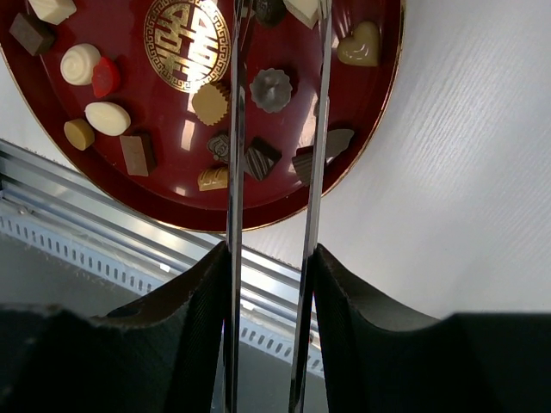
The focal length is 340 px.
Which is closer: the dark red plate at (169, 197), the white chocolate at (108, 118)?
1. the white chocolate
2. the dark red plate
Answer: 1. the white chocolate
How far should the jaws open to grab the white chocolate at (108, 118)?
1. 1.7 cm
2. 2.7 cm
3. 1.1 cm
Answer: 2. 2.7 cm
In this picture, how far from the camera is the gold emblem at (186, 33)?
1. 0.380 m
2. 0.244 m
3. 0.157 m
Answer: 2. 0.244 m
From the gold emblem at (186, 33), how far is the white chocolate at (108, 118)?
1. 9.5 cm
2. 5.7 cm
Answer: 1. 9.5 cm
